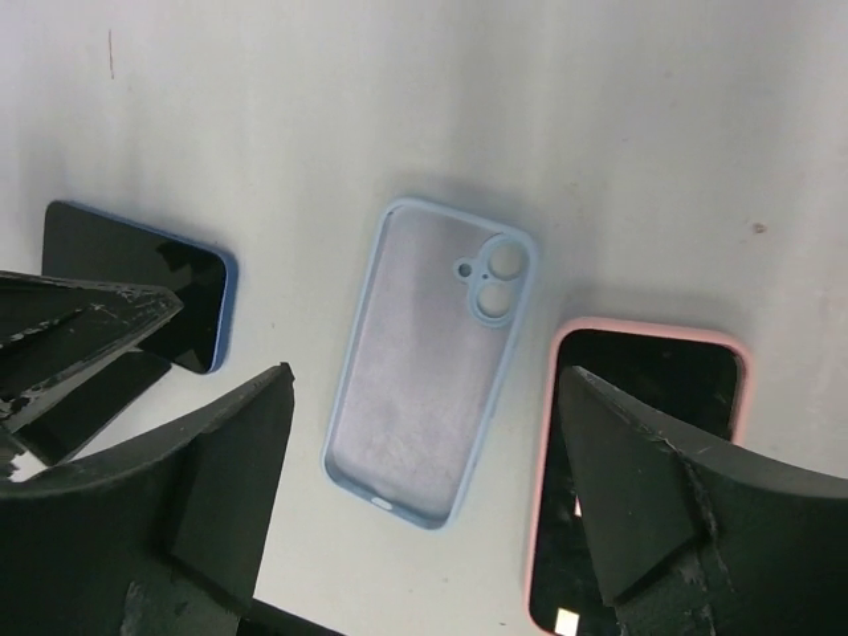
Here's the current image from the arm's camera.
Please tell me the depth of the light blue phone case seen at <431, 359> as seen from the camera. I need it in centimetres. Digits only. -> 25.0
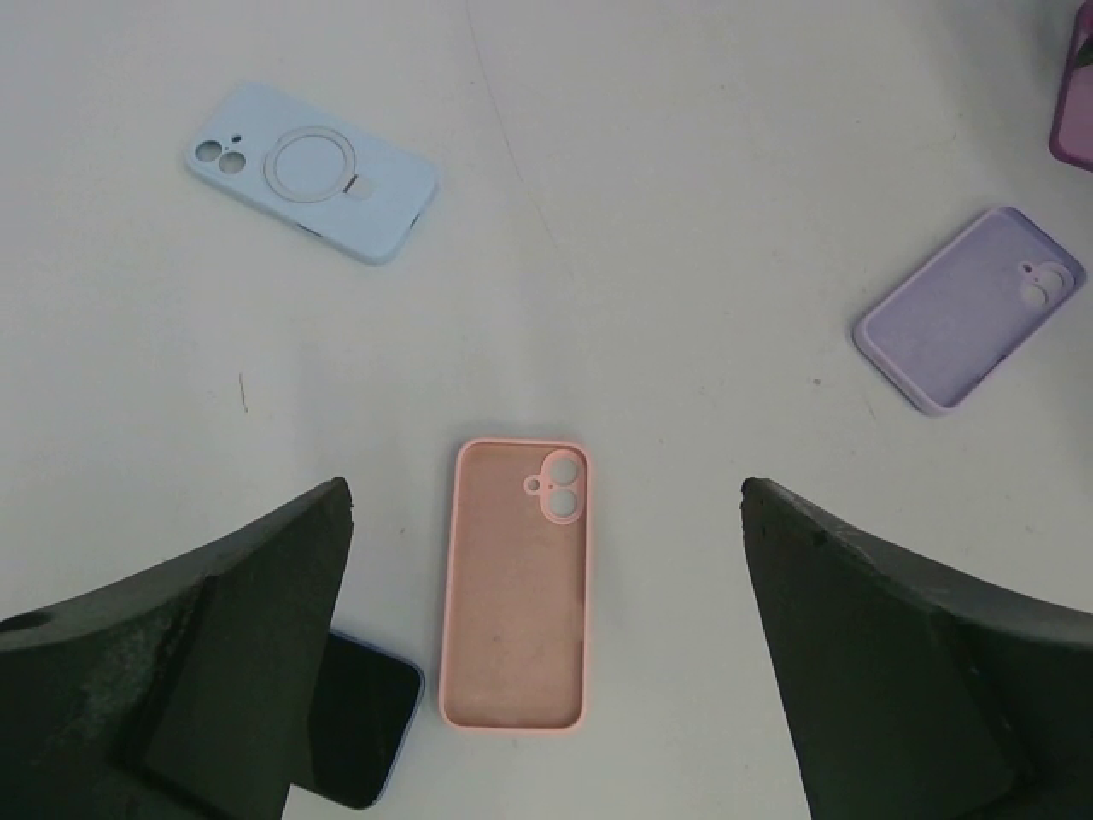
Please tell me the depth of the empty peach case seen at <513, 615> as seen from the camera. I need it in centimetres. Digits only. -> 35.3
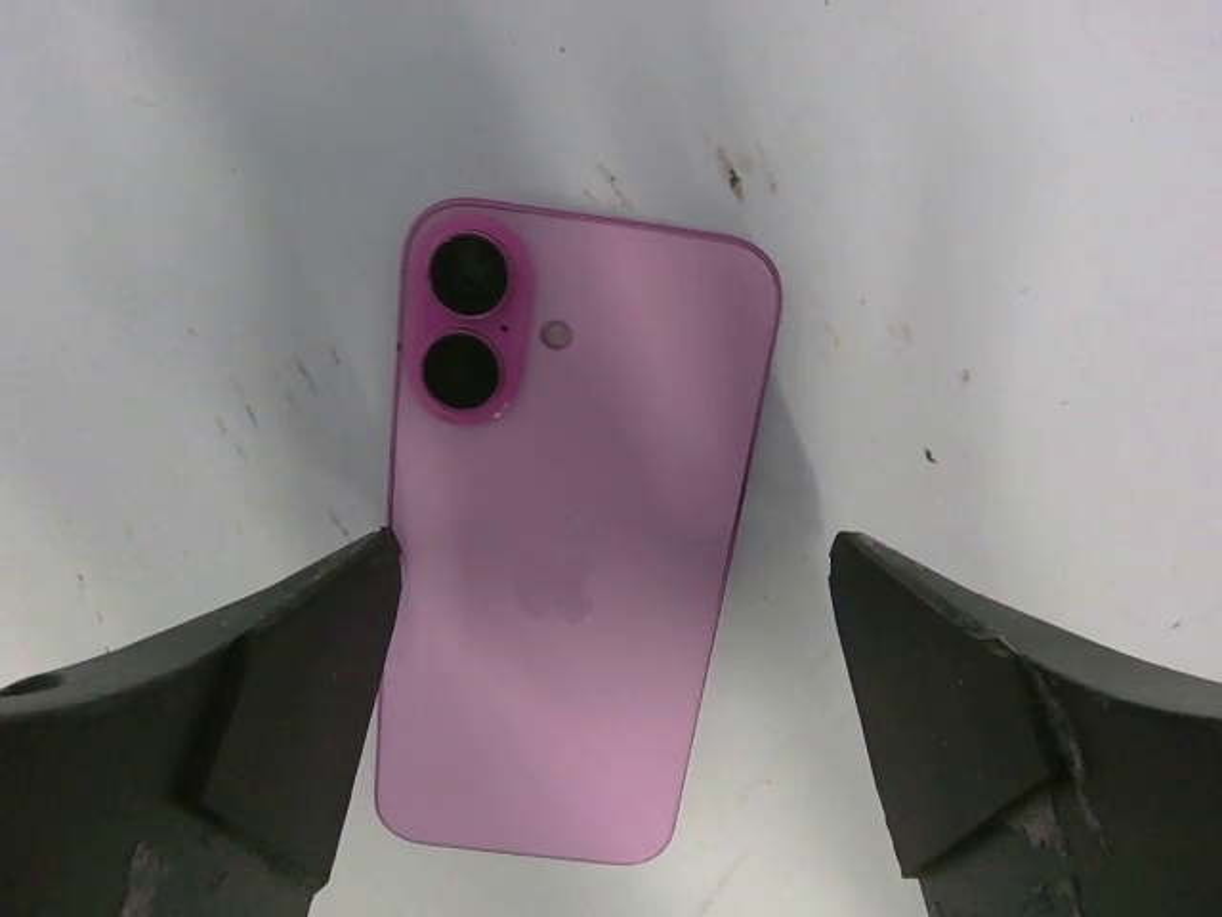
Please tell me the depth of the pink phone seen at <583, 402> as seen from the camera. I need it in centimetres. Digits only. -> 15.4
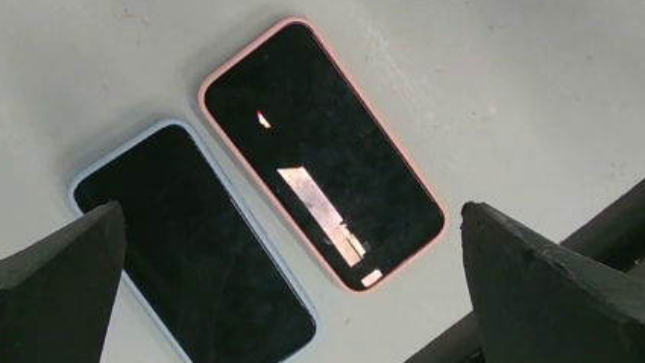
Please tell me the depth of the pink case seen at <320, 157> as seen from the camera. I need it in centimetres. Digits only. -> 32.3
